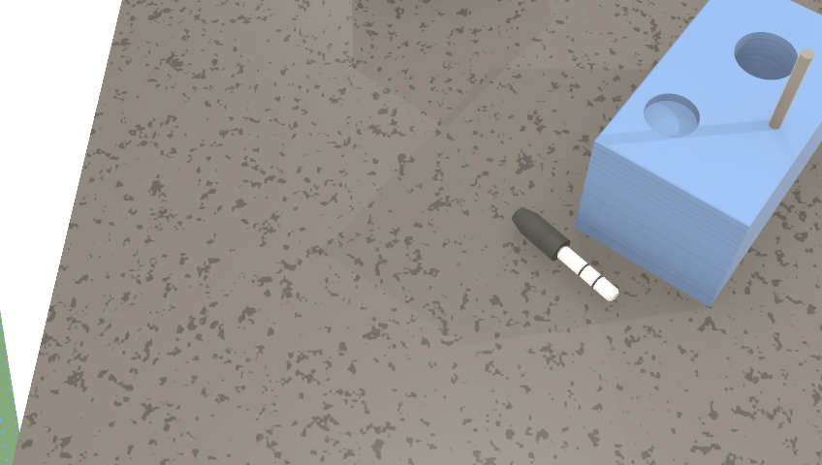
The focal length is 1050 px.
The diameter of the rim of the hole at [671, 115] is 2 centimetres.
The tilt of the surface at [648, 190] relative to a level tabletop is 90 deg.
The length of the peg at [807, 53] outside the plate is 4 centimetres.
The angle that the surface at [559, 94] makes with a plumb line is 90 deg.
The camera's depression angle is 58 deg.
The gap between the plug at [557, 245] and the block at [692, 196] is 1 centimetre.
